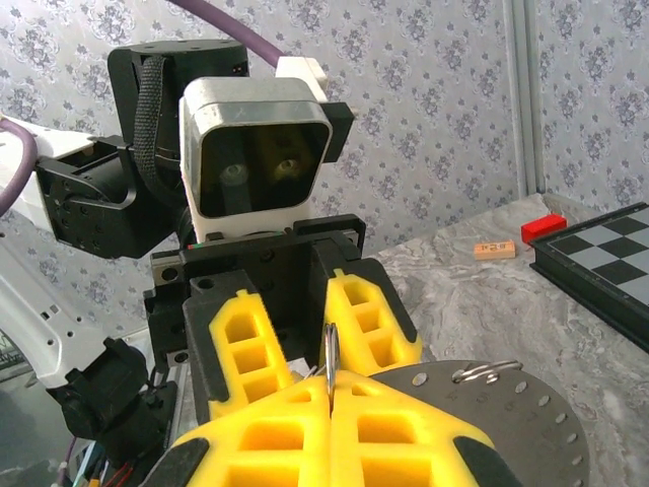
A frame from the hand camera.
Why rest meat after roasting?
Resting lets the juices settle back through the meat so it stays moist when cut.

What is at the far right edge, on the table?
It is a black and grey checkered game board.

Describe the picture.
Two robot grippers with yellow fingers meet over a marbled table holding a dark round disc with metal rings, a checkered board, and small red and orange blocks, with floral wallpaper behind.

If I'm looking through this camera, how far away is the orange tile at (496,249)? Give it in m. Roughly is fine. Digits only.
0.62

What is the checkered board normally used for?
Playing chess or checkers.

